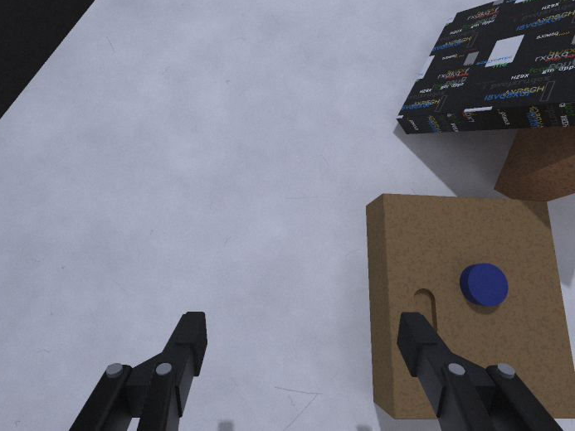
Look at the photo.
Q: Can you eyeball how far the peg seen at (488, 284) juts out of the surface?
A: Approx. 0.9 cm
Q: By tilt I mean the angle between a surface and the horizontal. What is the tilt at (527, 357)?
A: Approx. 0°
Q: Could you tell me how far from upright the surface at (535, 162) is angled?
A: Approx. 0°
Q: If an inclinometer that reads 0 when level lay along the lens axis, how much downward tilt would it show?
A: Approx. 76°
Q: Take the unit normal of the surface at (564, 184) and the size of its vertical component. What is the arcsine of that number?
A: Approx. 0°
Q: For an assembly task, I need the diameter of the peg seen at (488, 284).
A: Approx. 2.6 cm
